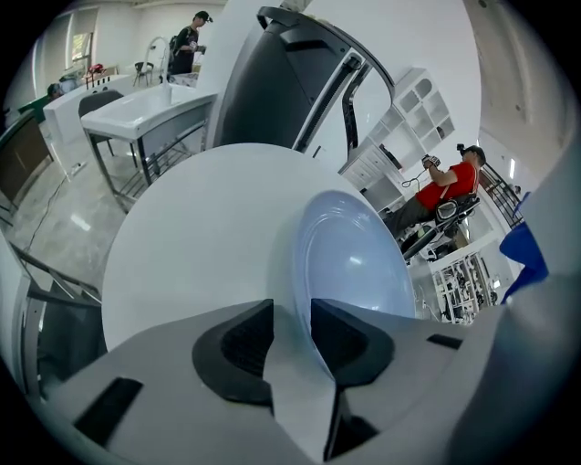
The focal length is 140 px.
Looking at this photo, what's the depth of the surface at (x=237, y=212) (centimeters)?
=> 13.9 centimeters
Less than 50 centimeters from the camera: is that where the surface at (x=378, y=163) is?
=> no
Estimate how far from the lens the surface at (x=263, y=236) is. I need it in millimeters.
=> 145 millimeters
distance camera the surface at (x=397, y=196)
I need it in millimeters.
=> 1702 millimeters
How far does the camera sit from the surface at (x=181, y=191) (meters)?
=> 0.112 meters
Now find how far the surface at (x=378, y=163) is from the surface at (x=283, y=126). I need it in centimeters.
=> 135.8 centimeters
